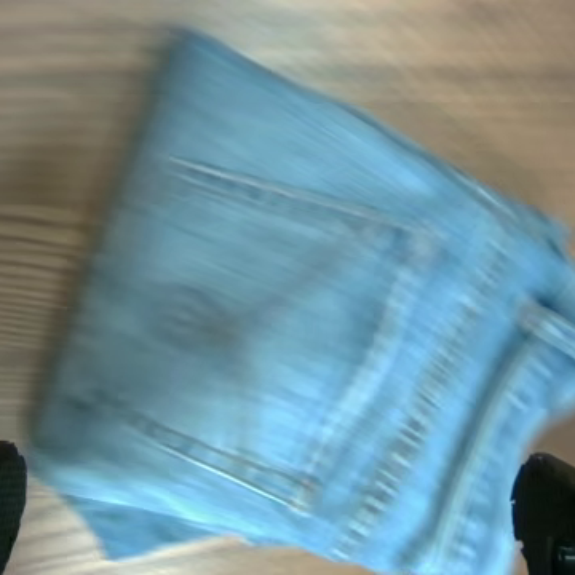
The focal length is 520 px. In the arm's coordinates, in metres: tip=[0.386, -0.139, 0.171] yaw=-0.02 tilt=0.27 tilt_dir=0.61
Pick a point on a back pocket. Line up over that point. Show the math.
Back pocket: pixel (256, 277)
Spot straight below the gripper: (201, 277)
Offset right in the picture ≈ 0.024 m
Offset up in the picture ≈ -0.001 m
Picture right, in the arm's axes = (cos(yaw), sin(yaw)) = (cos(-0.02), sin(-0.02)) = (1.000, -0.020)
Picture up, in the arm's axes = (-sin(yaw), cos(yaw)) = (0.020, 1.000)
Move = offset right × picture right + offset up × picture up = 0.024 × (1.000, -0.020) + (-0.001) × (0.020, 1.000) = (0.024, -0.001) m
Target = tip + move = (0.386, -0.139) + (0.024, -0.001) = (0.410, -0.140) m
Distance to move = √(0.024² + (-0.001)²) = 0.024 m
Lined up before moving (within 0.02 m)? 0.024 ≥ 0.02, so no
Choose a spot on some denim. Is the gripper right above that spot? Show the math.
Denim: pixel (344, 328)
Spot straight below the gripper: (201, 277)
Offset right in the picture ≈ 0.065 m
Offset up in the picture ≈ -0.027 m
Picture right, in the arm's axes = (cos(yaw), sin(yaw)) = (cos(-0.02), sin(-0.02)) = (1.000, -0.020)
Picture up, in the arm's axes = (-sin(yaw), cos(yaw)) = (0.020, 1.000)
Move = offset right × picture right + offset up × picture up = 0.065 × (1.000, -0.020) + (-0.027) × (0.020, 1.000) = (0.064, -0.028) m
Target = tip + move = (0.386, -0.139) + (0.064, -0.028) = (0.450, -0.167) m
Distance to move = √(0.064² + (-0.028)²) = 0.070 m
Lined up (within 0.02 m)? 0.070 ≥ 0.02, so no
